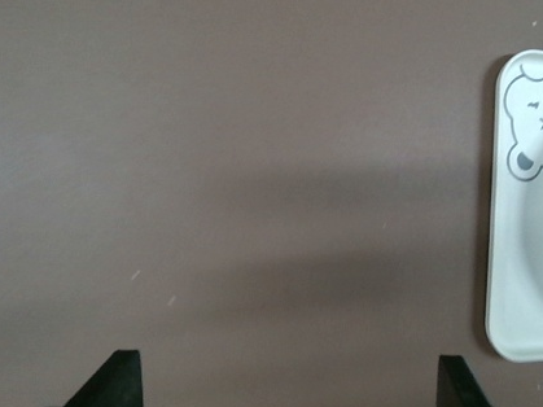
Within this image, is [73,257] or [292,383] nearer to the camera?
[73,257]

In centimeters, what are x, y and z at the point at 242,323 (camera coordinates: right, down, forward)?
(-2.1, 9.1, 38.9)

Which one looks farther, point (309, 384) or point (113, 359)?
point (309, 384)

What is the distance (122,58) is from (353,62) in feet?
0.567

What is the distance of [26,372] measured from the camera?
36.9cm

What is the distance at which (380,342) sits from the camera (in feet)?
1.334

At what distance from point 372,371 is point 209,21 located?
0.303 metres

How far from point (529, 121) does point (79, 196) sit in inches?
14.55

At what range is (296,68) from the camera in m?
0.387

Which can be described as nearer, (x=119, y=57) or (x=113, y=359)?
(x=113, y=359)

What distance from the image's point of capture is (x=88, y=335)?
1.227 feet

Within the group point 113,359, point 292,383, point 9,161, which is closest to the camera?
point 113,359

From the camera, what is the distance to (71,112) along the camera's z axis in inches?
14.40

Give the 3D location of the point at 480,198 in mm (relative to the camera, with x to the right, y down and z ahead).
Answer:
(179, -4, 416)

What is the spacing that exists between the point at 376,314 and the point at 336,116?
164 mm

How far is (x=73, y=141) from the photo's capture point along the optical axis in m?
0.367

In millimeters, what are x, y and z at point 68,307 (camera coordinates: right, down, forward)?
(-143, 73, 371)

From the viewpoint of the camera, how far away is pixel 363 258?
40.1 cm

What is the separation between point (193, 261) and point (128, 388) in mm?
236

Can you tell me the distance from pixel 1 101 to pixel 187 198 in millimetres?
140

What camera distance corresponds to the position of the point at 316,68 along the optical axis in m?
0.389

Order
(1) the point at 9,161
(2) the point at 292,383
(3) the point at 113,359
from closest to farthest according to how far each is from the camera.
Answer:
(3) the point at 113,359 → (1) the point at 9,161 → (2) the point at 292,383

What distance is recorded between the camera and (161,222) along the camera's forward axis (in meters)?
0.378
